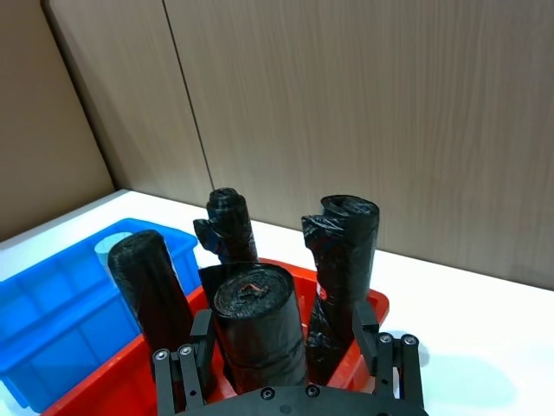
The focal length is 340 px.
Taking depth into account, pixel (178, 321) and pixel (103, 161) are 30.1 in apart.
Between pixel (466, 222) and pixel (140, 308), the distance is 13.8 in.
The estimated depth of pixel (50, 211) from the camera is 32.3 in.
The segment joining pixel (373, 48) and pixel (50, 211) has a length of 32.1 in.
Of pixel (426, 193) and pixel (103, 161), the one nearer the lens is pixel (426, 193).
